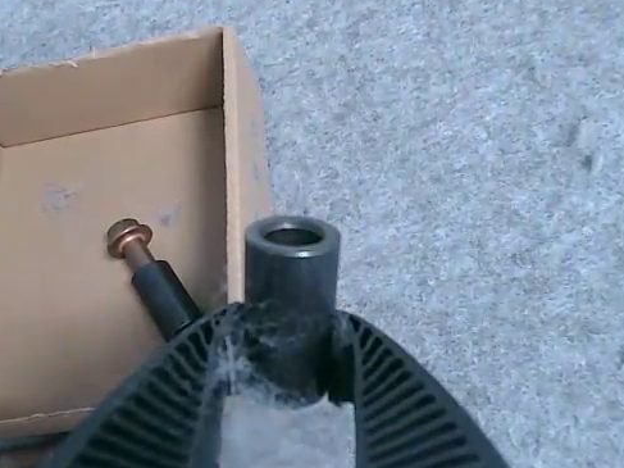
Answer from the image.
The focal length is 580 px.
How far into the scene is point 414,75, counting from the camera? Tell me briefly. Answer: Close to 11.1in.
nearer the camera? point 481,130 or point 136,399
Tell me briefly. Answer: Point 136,399 is nearer.
How far does the camera sit from point 581,66? Tell me briefly. Answer: 10.4in from the camera.
Which one is farther, camera-wise: point 361,289 or point 131,178? Tell me briefly. Answer: Point 131,178 is further.
Roughly how far is point 136,399 from point 131,178 in the actual scene? Tell me briefly. Answer: Roughly 8.3in in a straight line.
